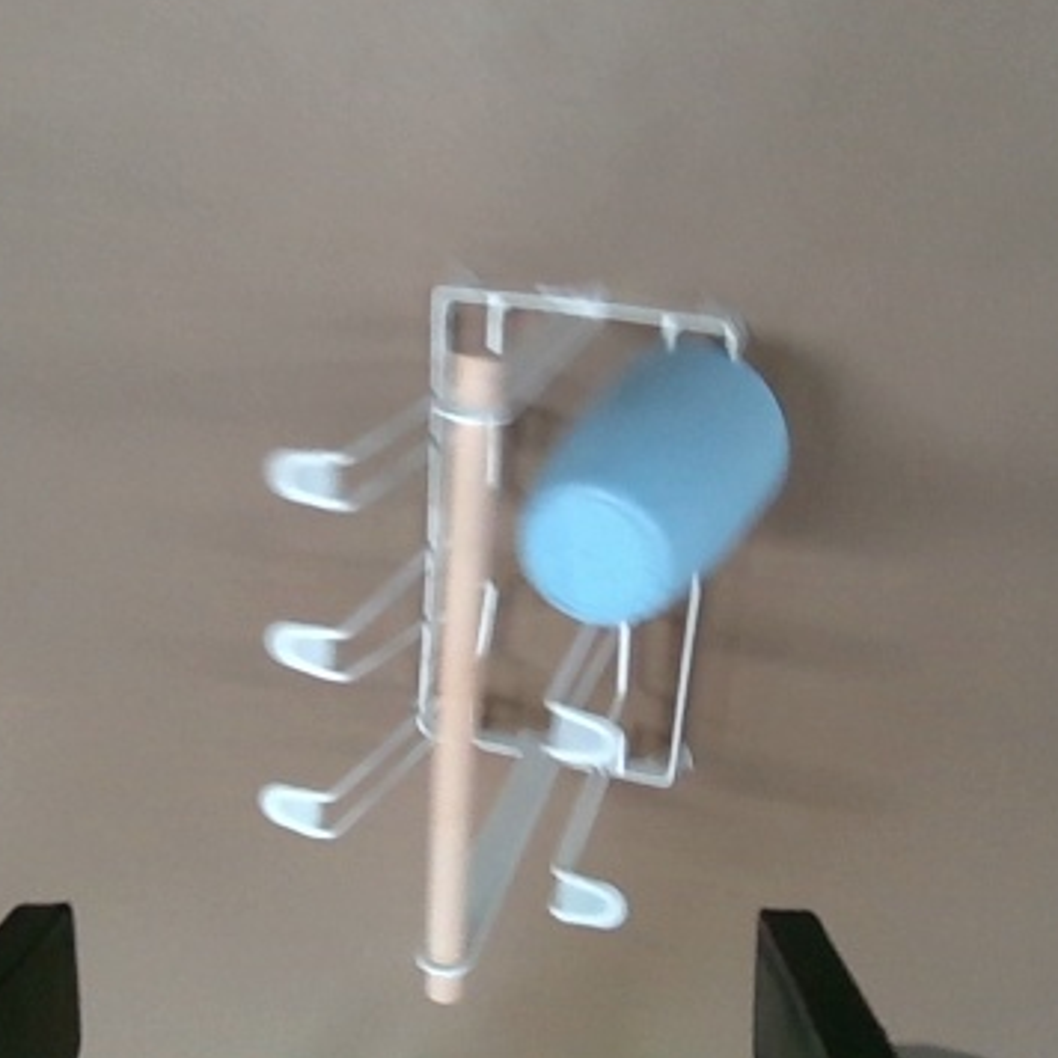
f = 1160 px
Input: Would shifting the light-blue cup a little to the left in the picture bring it closer to the pale cylinder at column 474, row 372 there?
a: yes
b: no
Output: a
Input: Is the list [the pale cylinder at column 474, row 372, the light-blue cup] already sorted by image x from smallest to largest, with x growing rightward?
a: yes
b: no
Output: a
